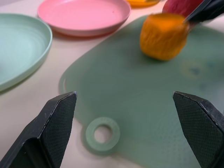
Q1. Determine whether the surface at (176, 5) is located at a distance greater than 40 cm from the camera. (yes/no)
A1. No

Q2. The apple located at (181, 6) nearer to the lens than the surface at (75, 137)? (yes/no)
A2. No

